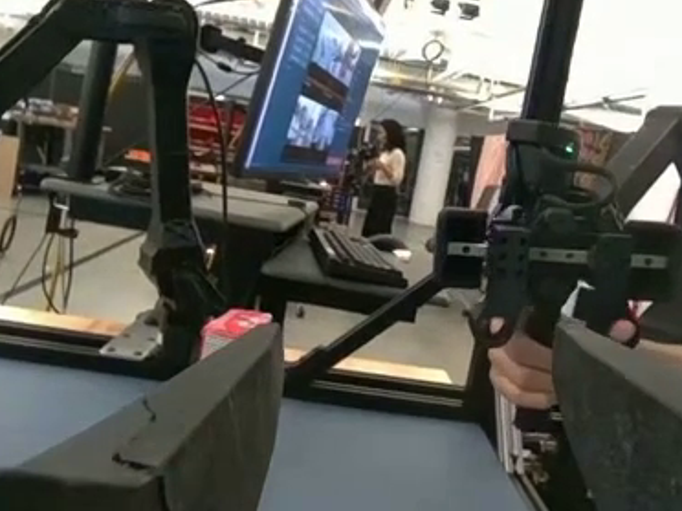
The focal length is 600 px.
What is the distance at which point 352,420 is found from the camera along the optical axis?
65.8cm

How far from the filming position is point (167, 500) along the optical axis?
0.199 feet

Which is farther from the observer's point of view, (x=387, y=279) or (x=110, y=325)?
(x=387, y=279)

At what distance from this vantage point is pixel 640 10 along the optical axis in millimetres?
3973

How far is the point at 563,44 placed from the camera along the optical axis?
629mm

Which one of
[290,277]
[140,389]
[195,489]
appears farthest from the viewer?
[290,277]

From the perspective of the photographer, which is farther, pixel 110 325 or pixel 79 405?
pixel 110 325

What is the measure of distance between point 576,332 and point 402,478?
19.29 inches

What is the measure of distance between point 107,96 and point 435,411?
0.885 meters

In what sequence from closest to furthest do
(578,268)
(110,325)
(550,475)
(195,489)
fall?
(195,489) → (578,268) → (550,475) → (110,325)

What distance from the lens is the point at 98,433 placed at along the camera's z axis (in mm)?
68

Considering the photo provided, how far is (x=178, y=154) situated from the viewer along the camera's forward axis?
0.625 meters

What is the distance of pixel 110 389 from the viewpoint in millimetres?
633

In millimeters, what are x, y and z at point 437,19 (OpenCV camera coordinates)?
(702, -1719, 4253)

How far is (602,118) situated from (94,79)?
13.015 ft

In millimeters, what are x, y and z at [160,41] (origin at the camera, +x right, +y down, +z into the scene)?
(-174, -207, 576)

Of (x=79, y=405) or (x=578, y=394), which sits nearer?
(x=578, y=394)

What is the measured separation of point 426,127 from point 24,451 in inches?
157.58

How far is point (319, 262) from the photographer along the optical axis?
116.4cm

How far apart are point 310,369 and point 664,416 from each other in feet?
2.072

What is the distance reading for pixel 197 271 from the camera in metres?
0.667

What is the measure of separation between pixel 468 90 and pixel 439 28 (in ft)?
1.641

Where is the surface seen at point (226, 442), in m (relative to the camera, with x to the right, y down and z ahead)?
(-0.014, 0.024, 0.076)
